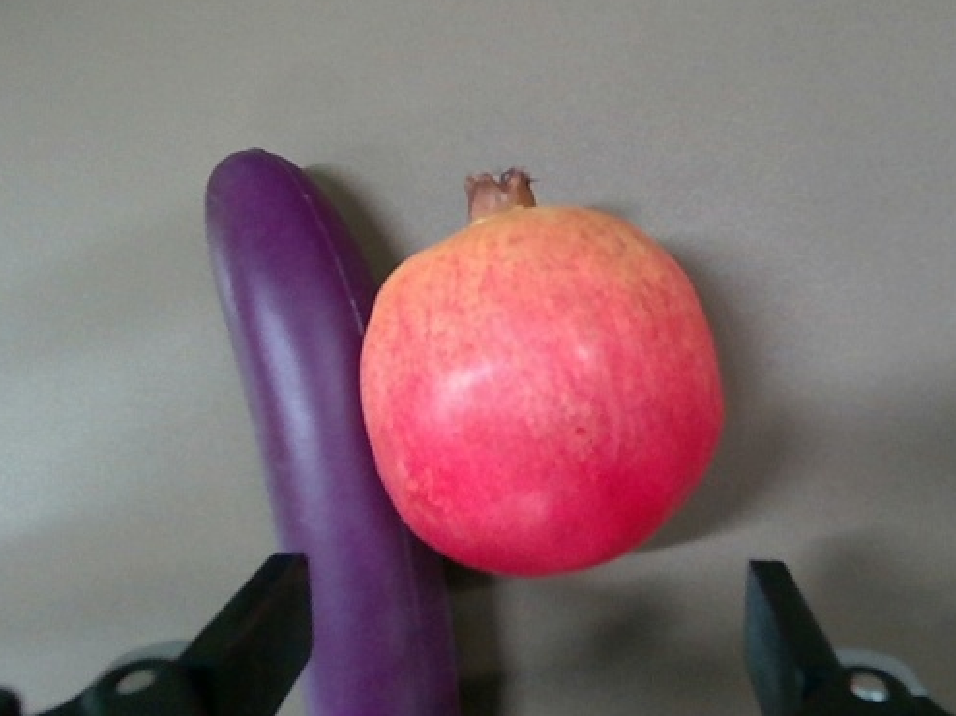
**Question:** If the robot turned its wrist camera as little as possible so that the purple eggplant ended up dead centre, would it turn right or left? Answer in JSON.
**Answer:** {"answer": "left"}

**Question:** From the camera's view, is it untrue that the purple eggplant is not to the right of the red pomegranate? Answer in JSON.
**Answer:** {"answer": "no"}

